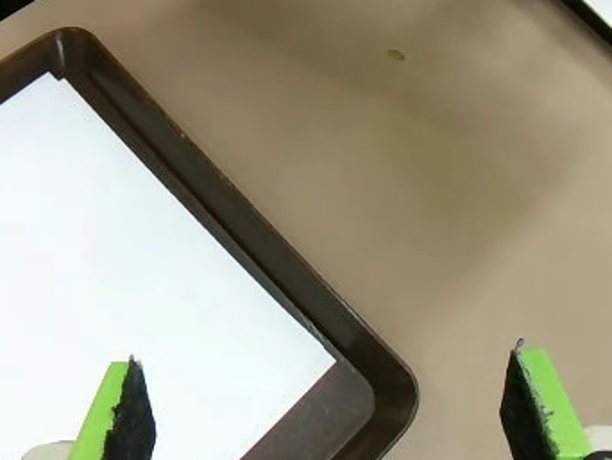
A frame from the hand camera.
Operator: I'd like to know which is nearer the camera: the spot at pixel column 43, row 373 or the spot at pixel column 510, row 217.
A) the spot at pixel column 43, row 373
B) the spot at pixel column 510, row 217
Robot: A)
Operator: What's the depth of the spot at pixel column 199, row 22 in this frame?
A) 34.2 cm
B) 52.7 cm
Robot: B)
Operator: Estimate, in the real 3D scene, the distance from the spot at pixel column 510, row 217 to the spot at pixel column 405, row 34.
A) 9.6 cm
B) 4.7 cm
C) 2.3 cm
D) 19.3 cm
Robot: D)
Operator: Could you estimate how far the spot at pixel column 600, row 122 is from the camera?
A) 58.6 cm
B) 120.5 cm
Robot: A)
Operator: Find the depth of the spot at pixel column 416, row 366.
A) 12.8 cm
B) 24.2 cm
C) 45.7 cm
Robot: C)
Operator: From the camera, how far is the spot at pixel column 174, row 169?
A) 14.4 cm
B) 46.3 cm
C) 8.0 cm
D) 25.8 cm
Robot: B)
